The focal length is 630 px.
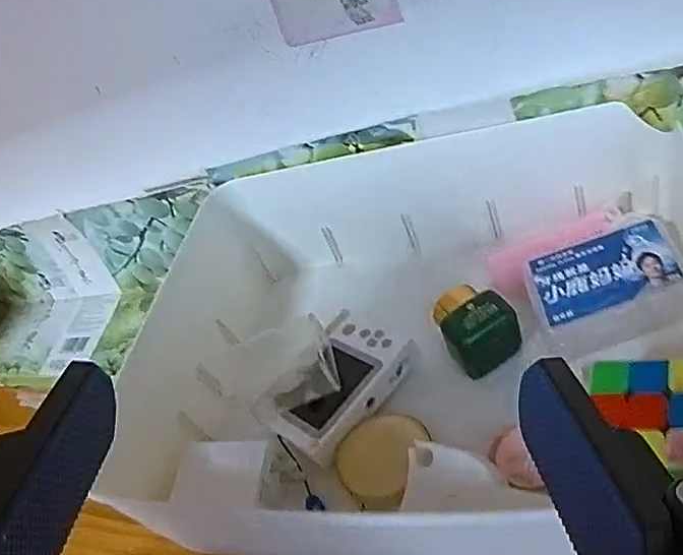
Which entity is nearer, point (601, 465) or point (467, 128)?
point (601, 465)

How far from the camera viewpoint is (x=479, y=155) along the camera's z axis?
1.207ft

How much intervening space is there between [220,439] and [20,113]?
0.28 m

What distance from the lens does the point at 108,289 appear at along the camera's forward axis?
536 millimetres

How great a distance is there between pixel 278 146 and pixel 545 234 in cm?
17.6

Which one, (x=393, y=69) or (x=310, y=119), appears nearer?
(x=393, y=69)

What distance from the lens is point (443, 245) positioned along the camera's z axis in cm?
42.2

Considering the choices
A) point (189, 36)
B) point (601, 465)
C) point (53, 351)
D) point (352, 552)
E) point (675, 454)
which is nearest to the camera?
point (601, 465)

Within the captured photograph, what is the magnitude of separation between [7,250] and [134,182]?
19.3cm

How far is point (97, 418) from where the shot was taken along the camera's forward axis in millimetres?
101

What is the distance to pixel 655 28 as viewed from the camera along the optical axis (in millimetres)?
293

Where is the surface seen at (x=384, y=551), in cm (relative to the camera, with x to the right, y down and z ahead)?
(1.9, 11.7, 25.0)

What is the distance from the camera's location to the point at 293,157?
1.312 feet

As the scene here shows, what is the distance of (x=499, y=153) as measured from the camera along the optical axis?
1.196ft

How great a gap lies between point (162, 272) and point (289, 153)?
174 millimetres

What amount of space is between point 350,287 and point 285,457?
0.14 metres

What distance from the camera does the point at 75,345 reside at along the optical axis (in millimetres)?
505

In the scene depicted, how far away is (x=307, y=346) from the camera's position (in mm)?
406

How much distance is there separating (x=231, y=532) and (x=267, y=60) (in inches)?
10.17

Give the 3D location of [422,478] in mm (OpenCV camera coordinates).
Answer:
(37, 92, 276)

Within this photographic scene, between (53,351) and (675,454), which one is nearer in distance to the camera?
(675,454)

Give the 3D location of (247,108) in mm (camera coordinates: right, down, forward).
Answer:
(-59, -105, 380)

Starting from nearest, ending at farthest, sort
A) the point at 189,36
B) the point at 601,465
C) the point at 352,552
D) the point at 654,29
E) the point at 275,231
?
the point at 601,465 → the point at 352,552 → the point at 654,29 → the point at 189,36 → the point at 275,231
